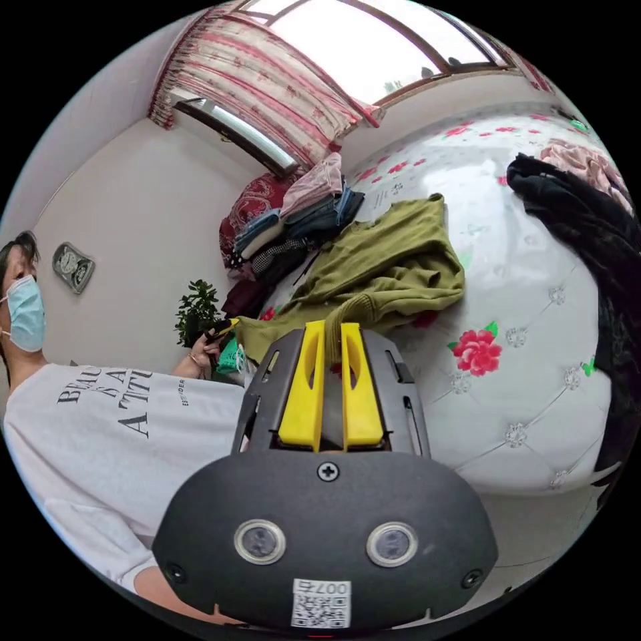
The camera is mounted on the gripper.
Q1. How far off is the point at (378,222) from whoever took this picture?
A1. Roughly 2.7 feet.

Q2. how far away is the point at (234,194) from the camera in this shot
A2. The depth is 7.1 feet.

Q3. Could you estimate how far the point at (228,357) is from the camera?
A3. Approximately 4.2 feet.

